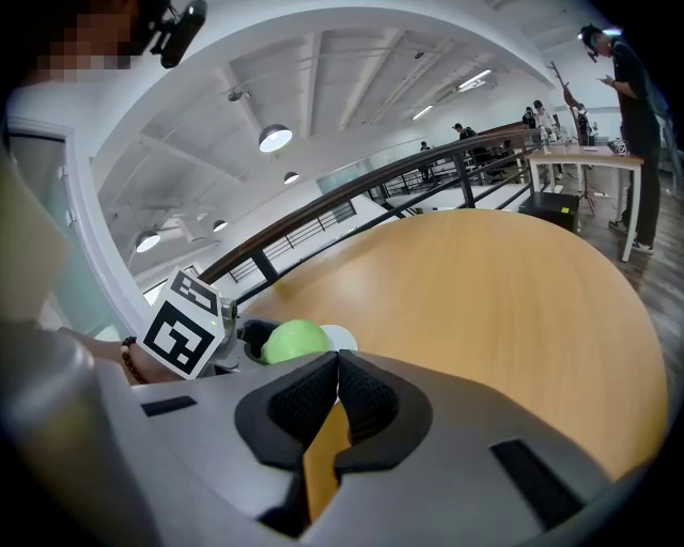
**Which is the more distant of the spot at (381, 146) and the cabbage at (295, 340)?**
spot at (381, 146)

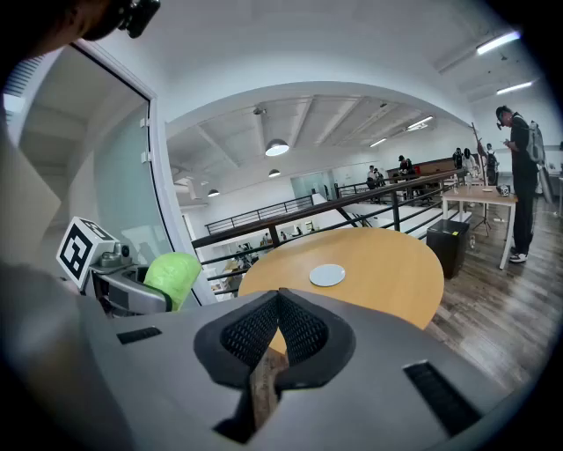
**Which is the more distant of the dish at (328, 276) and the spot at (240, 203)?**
spot at (240, 203)

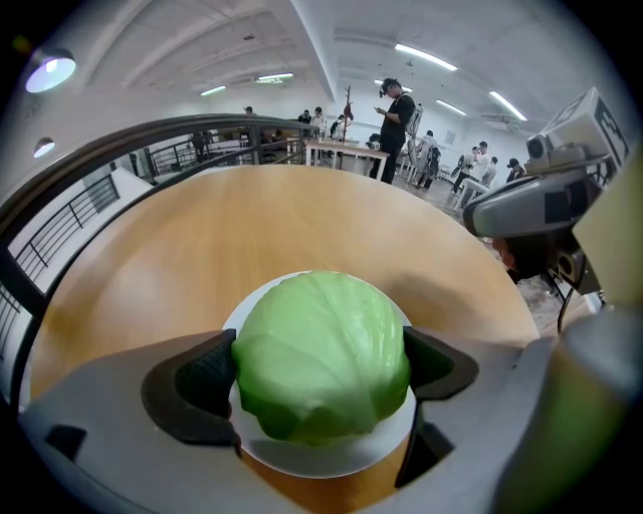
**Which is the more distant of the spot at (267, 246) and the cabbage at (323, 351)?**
spot at (267, 246)

